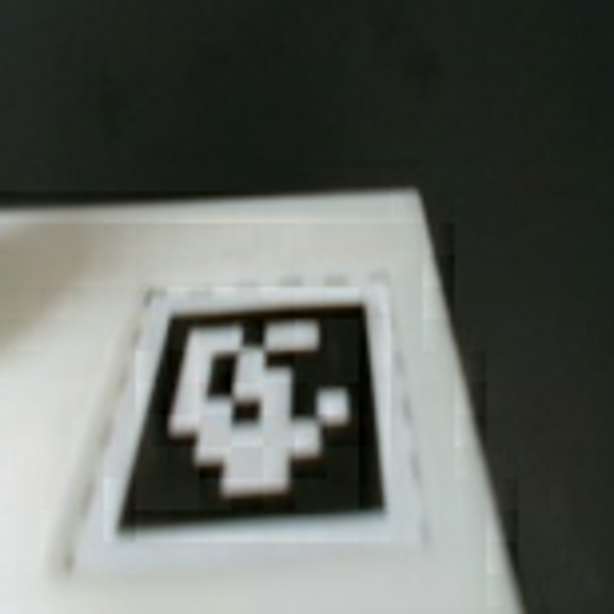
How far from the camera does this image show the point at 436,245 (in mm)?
137

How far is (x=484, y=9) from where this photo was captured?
126 millimetres

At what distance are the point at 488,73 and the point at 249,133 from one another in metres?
0.051

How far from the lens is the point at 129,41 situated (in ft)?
0.436

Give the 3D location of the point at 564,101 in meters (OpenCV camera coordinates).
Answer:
(0.054, -0.024, 0.129)

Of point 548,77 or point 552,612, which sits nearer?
point 548,77

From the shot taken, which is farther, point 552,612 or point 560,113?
point 552,612

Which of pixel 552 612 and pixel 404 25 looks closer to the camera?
pixel 404 25

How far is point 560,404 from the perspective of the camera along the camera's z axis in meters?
0.143

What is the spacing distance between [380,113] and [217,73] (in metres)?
0.035

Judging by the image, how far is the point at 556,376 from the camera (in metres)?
0.141

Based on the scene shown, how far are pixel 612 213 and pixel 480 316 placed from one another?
0.030 metres

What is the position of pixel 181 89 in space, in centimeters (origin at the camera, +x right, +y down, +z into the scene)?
(-2.7, -2.6, 13.4)

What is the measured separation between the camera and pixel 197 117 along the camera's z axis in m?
0.135

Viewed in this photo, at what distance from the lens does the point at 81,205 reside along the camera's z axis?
13.9 cm

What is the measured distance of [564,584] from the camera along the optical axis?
5.96 inches

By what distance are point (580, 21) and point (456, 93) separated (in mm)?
26

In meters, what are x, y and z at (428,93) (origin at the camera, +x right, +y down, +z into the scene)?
(0.026, -0.025, 0.130)

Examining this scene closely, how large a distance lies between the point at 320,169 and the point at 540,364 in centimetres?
5.6

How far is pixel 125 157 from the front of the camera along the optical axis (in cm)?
13.7
